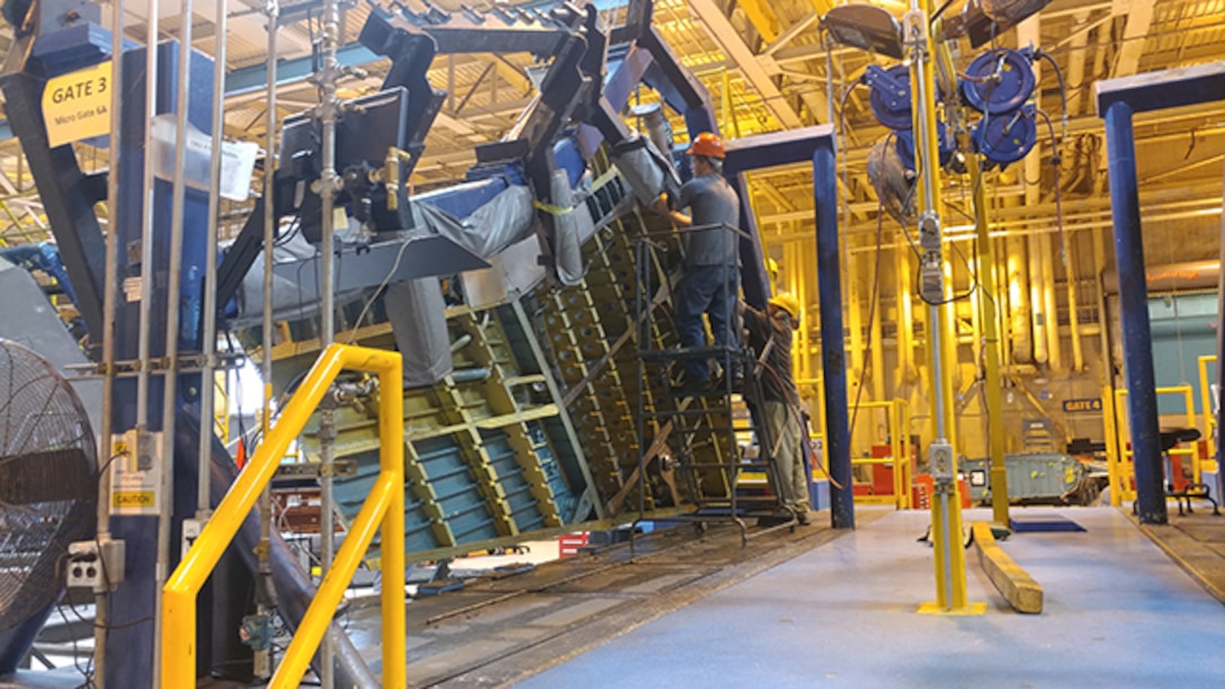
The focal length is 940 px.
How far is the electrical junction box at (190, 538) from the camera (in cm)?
272.3
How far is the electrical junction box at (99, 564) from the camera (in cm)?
307.4
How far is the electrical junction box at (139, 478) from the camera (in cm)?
308.6
